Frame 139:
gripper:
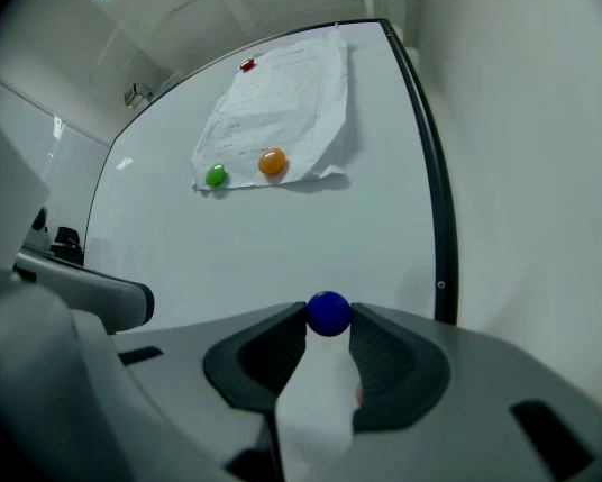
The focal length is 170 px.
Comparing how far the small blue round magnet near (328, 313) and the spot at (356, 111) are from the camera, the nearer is the small blue round magnet near (328, 313).
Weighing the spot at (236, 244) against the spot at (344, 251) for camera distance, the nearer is the spot at (344, 251).
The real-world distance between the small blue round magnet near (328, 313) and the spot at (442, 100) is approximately 25 cm.
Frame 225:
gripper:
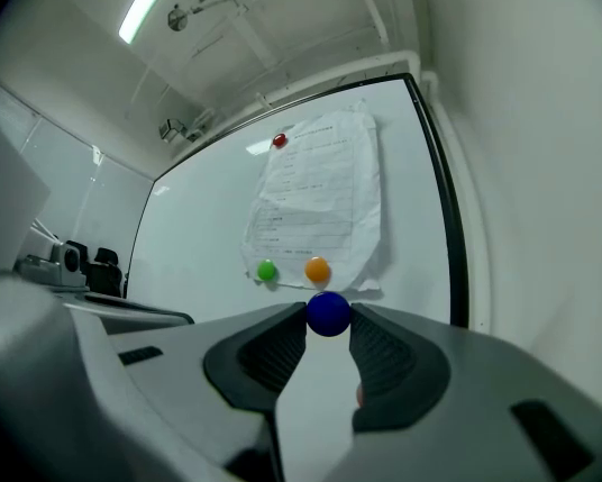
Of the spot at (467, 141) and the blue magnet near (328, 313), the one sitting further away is the spot at (467, 141).
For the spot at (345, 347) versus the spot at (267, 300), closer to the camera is the spot at (345, 347).
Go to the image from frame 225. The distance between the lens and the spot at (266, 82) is 170 cm.
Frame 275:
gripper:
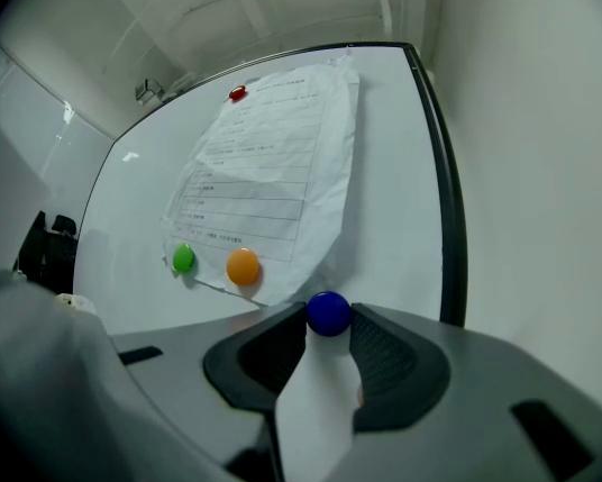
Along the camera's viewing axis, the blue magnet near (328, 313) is 11 cm out.
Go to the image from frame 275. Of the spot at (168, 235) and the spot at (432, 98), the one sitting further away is the spot at (168, 235).
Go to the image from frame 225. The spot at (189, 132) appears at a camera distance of 209 cm.
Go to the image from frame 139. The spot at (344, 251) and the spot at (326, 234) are 2 cm apart.
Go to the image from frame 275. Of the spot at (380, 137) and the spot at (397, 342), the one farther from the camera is the spot at (380, 137).
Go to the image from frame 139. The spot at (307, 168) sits 14 cm from the camera.
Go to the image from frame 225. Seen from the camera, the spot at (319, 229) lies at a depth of 22 cm.
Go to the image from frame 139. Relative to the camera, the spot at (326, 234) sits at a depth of 14 cm.
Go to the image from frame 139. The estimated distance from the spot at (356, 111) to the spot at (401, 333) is 20 cm.
